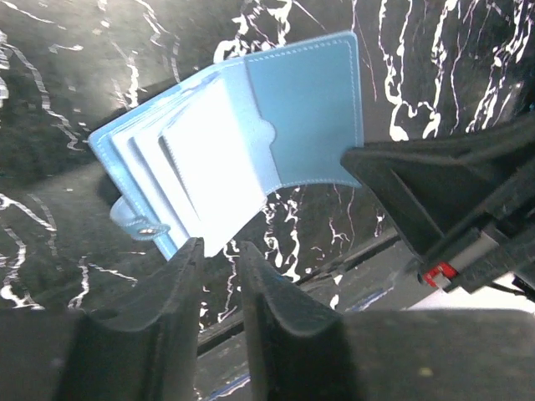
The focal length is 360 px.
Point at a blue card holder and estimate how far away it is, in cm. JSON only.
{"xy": [247, 131], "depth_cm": 23.0}
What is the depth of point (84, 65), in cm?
17.9
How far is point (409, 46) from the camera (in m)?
0.273
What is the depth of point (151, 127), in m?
0.198
